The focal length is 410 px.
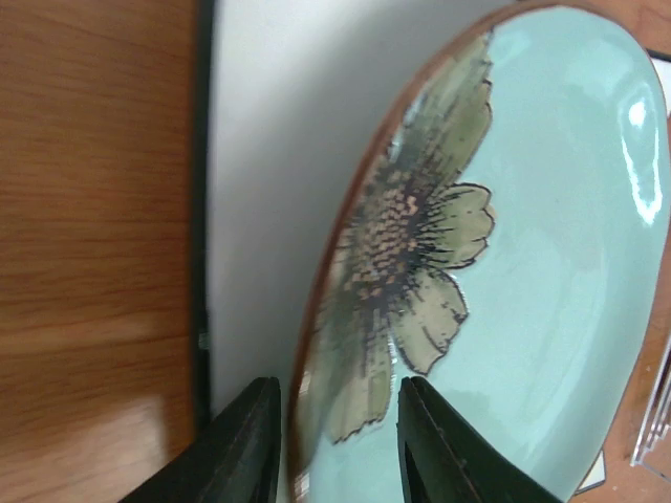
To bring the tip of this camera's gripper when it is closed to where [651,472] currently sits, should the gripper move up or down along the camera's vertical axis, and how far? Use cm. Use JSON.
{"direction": "down", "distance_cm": 17.2}

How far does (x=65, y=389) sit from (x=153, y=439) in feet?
0.08

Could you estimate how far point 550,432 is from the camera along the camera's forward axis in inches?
7.49

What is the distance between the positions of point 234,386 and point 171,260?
0.121ft

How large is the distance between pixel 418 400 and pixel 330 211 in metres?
0.05

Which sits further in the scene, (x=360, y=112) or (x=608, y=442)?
(x=608, y=442)

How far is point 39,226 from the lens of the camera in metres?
0.08

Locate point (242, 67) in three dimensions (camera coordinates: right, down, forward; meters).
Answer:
(-0.020, -0.042, 0.093)

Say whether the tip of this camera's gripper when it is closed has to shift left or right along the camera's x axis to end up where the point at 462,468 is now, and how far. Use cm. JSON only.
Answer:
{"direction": "right", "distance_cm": 1.6}

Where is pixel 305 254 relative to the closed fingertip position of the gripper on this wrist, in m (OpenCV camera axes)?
(-0.008, -0.034, 0.013)

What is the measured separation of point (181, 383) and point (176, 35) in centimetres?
7.8

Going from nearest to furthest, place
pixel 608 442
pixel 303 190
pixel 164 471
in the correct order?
pixel 164 471 → pixel 303 190 → pixel 608 442

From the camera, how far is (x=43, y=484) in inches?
3.33

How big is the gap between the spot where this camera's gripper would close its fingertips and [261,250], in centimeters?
4.1

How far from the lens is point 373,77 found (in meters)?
0.11

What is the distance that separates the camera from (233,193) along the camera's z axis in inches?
3.82

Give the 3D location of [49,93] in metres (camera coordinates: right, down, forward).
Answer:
(-0.051, -0.029, 0.074)

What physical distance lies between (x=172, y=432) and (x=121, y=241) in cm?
4.8

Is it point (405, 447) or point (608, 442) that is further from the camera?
point (608, 442)

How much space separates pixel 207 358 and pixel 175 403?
0.042ft

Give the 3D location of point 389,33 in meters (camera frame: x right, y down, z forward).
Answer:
(0.016, -0.061, 0.112)

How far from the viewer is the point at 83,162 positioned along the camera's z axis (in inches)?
3.10

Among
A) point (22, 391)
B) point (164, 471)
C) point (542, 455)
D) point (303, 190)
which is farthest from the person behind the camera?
point (542, 455)

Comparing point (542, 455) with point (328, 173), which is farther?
point (542, 455)

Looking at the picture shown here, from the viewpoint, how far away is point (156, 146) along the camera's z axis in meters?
0.09

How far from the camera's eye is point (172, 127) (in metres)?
0.09

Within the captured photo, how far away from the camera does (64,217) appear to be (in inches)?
3.09
